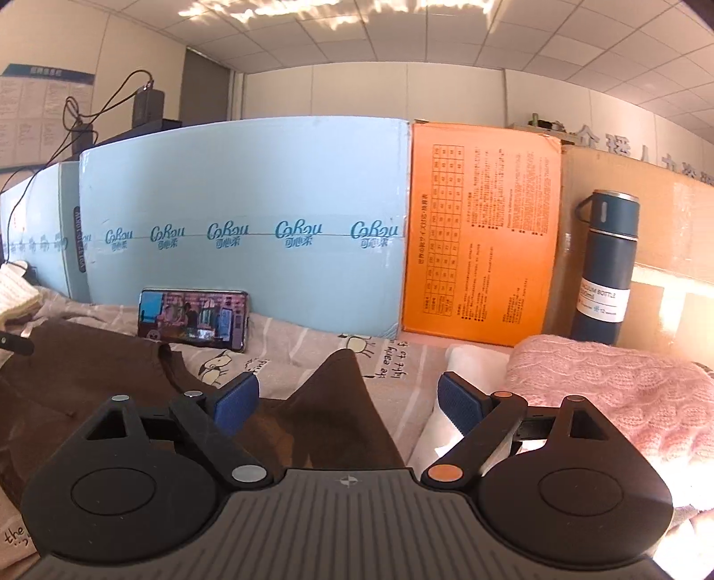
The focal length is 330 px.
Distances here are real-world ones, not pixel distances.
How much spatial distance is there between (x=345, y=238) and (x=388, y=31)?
3351 millimetres

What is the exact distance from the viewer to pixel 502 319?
406mm

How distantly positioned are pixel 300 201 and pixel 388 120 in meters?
0.138

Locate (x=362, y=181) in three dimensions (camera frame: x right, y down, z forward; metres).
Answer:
(0.018, -0.129, 0.357)

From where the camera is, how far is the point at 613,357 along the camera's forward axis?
19.0cm

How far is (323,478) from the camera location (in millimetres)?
55

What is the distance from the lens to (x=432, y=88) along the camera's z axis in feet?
10.670

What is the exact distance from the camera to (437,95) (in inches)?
128.65

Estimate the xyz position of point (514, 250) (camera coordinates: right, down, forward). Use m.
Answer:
(0.211, -0.058, 0.378)

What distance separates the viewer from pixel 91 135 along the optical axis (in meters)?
0.482

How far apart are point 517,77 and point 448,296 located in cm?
405.7

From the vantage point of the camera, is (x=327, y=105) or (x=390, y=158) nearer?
(x=390, y=158)

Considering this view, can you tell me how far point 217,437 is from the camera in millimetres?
66

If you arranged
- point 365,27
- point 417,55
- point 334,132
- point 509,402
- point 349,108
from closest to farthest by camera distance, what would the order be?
point 509,402 → point 334,132 → point 365,27 → point 417,55 → point 349,108

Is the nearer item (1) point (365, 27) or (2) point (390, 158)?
(2) point (390, 158)

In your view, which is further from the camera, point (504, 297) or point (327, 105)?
point (327, 105)

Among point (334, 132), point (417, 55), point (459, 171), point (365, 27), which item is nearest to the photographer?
point (334, 132)

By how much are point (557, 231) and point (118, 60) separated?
3220mm

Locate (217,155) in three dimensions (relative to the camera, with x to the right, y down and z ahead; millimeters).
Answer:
(-152, -167, 348)

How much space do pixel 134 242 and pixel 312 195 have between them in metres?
0.249

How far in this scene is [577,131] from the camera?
2.912m

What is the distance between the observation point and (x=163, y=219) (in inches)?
14.57

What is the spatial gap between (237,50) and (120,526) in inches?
164.38
